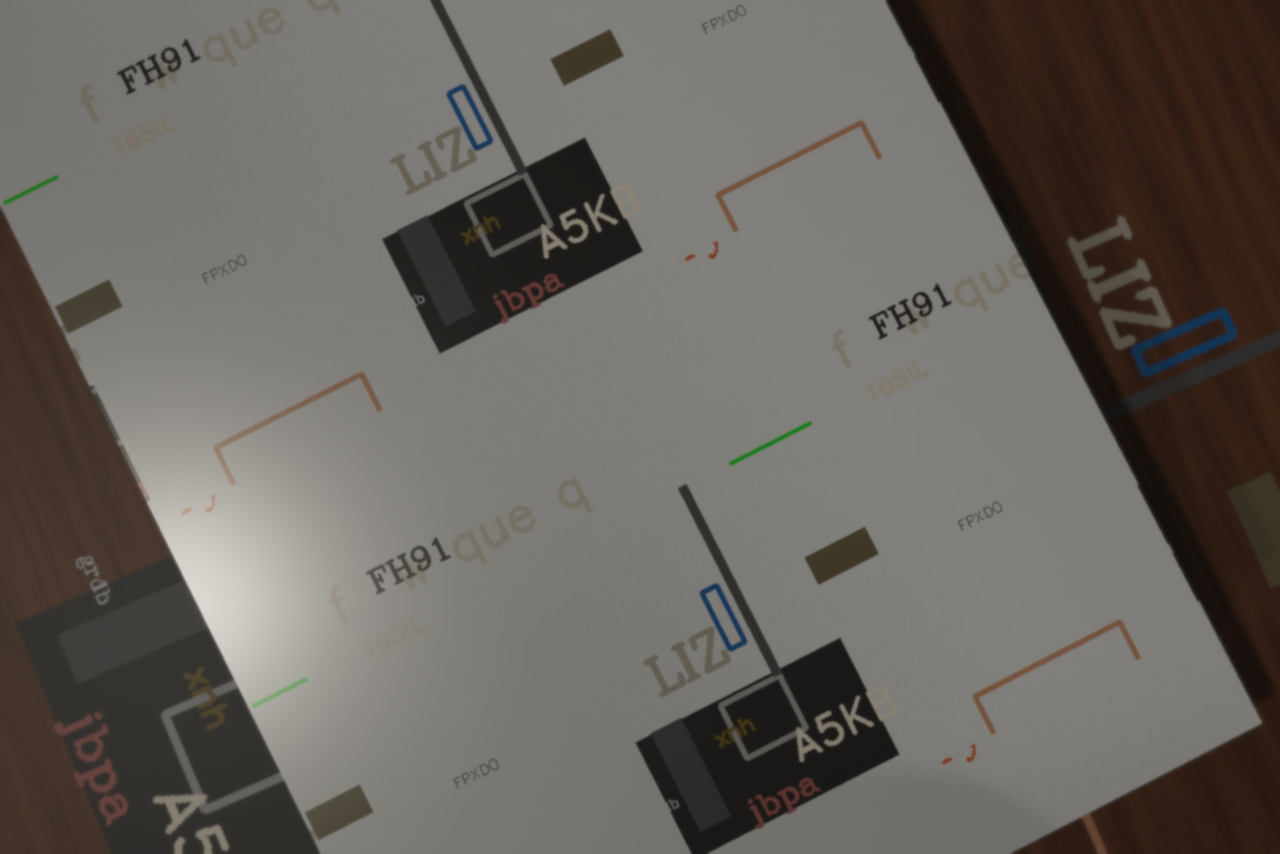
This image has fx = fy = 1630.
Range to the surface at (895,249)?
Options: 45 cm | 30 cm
30 cm

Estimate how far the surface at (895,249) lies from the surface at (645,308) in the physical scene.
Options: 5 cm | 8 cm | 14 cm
5 cm

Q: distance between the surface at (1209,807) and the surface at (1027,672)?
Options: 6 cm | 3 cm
6 cm

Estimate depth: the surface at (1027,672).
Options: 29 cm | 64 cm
29 cm

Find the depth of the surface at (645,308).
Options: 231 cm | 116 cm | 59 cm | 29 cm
29 cm

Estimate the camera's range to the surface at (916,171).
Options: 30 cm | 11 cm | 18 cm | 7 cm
30 cm

